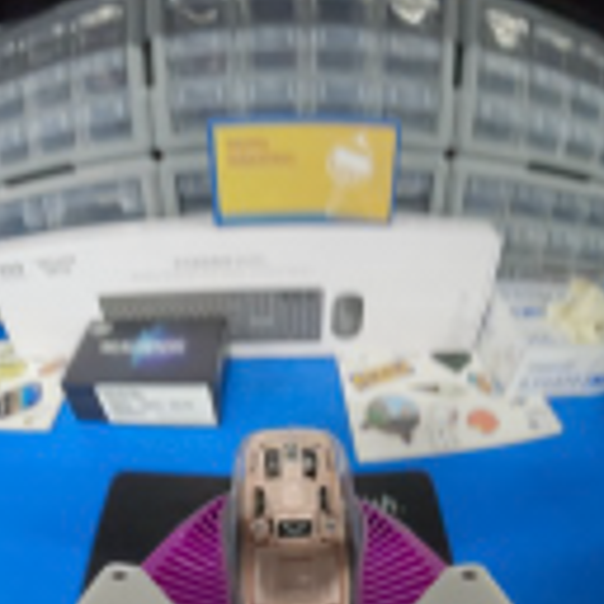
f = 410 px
### Check if the spot at x=129, y=318 is closer to camera than the spot at x=379, y=549. Format: JSON
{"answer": false}

### What's the distance from my viewpoint to the spot at x=318, y=233? [centimetres] Format: JSON
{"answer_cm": 35.9}

### How far apart are the spot at x=143, y=205 and the spot at x=205, y=30 in real space, point to point? [centimetres] Format: JSON
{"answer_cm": 19.0}

### For my depth test, please say which of the spot at x=205, y=30 and the spot at x=143, y=205 is the farther object. Format: JSON
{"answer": "spot at x=143, y=205"}

### How far off is the spot at x=129, y=16 from whoever took this picture? [centimetres] Format: JSON
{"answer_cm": 28.9}

